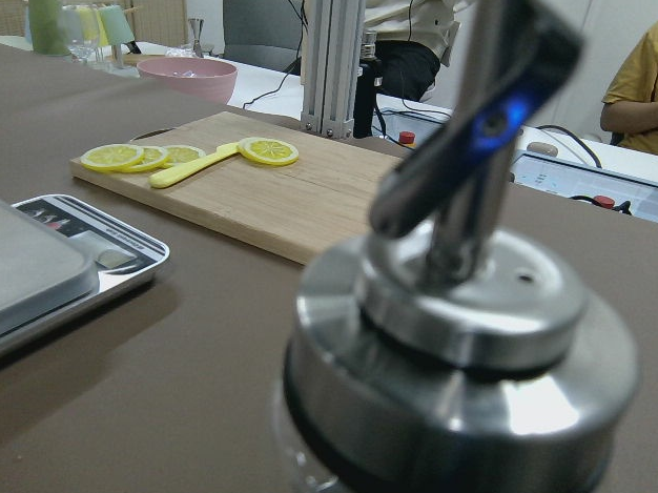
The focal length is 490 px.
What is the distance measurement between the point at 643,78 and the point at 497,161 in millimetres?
1715

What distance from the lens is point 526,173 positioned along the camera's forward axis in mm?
814

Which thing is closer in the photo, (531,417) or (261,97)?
(531,417)

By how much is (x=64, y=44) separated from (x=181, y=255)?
2.908ft

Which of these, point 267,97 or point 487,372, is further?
point 267,97

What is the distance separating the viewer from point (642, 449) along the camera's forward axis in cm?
25.6

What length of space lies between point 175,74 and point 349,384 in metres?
1.07

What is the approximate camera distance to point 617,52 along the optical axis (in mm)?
2005

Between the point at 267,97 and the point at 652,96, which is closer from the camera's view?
the point at 267,97

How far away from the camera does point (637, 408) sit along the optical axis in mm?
281

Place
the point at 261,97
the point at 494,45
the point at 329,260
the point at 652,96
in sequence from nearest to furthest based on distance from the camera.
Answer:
the point at 494,45 < the point at 329,260 < the point at 261,97 < the point at 652,96

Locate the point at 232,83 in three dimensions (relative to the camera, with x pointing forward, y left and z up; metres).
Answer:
(0.988, 0.195, 0.331)

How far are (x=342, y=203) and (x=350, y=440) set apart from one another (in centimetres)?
34.0

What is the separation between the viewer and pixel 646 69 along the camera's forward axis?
1.46 meters

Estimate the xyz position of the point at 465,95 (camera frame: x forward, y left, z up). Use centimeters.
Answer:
(10.1, -2.8, 3.2)

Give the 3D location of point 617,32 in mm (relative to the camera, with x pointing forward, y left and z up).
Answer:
(1976, -1185, 881)

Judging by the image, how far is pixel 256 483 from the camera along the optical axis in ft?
0.73

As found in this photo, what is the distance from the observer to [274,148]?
0.53m

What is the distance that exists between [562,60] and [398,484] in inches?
3.77

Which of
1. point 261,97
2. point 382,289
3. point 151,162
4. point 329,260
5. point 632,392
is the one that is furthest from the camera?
point 261,97

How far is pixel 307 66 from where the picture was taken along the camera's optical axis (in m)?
0.62

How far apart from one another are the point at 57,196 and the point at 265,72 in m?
1.16

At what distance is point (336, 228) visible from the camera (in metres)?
0.40
